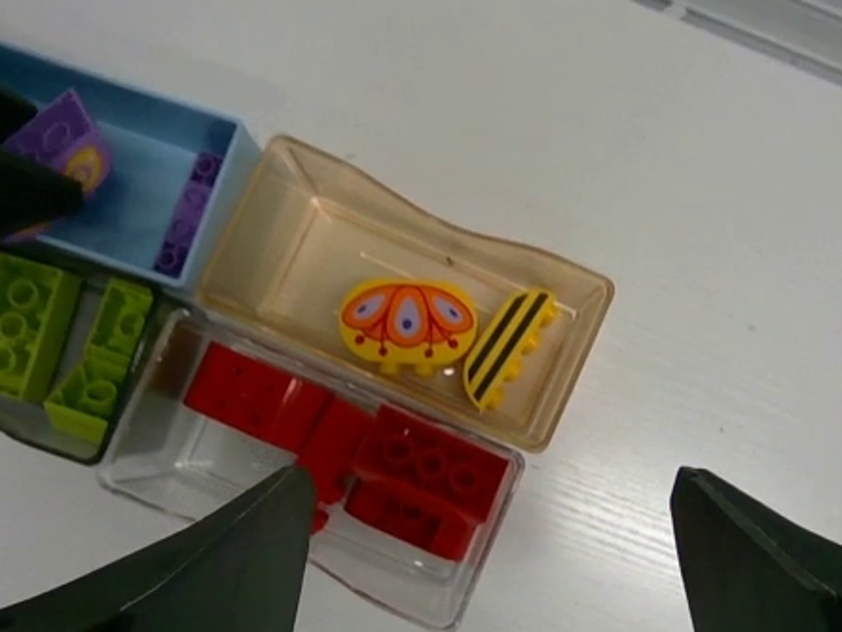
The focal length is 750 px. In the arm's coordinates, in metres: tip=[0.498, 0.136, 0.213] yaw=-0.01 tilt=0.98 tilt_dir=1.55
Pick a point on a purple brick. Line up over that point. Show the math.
Purple brick: at (59, 137)
Spot straight below the gripper: (485, 475)
Gap right in the picture ≈ -0.164 m
Gap up in the picture ≈ 0.129 m
Picture right, in the arm's axes = (cos(yaw), sin(yaw)) = (cos(-0.01), sin(-0.01)) = (1.000, -0.010)
Picture up, in the arm's axes = (-sin(yaw), cos(yaw)) = (0.010, 1.000)
Move = gap right · picture right + gap up · picture up = -0.164 · (1.000, -0.010) + 0.129 · (0.010, 1.000) = (-0.163, 0.131) m
Target = tip + move = (0.498, 0.136) + (-0.163, 0.131) = (0.335, 0.267) m
Distance to move = √((-0.163)² + 0.131²) = 0.209 m
Already lined up (within 0.02 m)? 0.209 ≥ 0.02, so no
